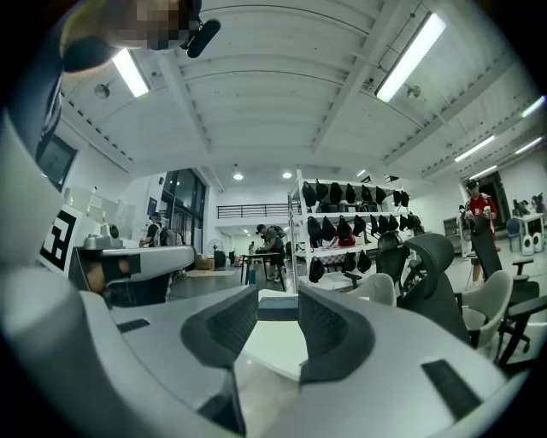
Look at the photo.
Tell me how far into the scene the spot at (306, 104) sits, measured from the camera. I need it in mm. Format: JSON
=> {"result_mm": 1377}
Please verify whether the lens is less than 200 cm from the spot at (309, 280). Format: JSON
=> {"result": true}
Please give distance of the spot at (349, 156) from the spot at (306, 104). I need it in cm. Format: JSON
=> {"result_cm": 161.2}
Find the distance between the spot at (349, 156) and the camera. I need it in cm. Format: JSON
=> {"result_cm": 242.6}
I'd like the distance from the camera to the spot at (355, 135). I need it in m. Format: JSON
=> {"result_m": 1.863}
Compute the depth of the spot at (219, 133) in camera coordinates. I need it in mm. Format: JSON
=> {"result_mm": 1739}
